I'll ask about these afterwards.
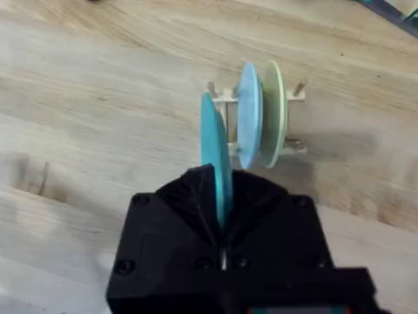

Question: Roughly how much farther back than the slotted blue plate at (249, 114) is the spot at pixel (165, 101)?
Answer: It's 9.7 cm farther away.

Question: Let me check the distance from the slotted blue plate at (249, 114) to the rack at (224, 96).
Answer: Roughly 8.3 cm.

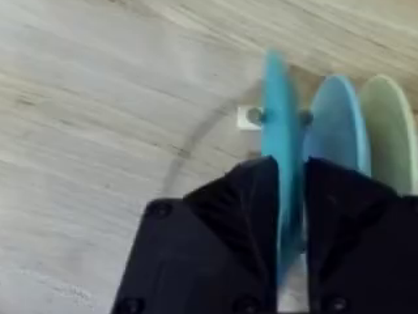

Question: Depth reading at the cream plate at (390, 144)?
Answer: The camera is 21.0 cm from the cream plate at (390, 144).

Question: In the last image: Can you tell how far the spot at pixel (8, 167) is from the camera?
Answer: About 33.4 cm from the camera.

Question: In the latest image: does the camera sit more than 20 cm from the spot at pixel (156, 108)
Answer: yes

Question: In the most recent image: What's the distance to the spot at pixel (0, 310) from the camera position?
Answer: Roughly 33.6 cm from the viewpoint.

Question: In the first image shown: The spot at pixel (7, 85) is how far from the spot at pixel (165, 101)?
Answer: Estimated: 22.1 cm.

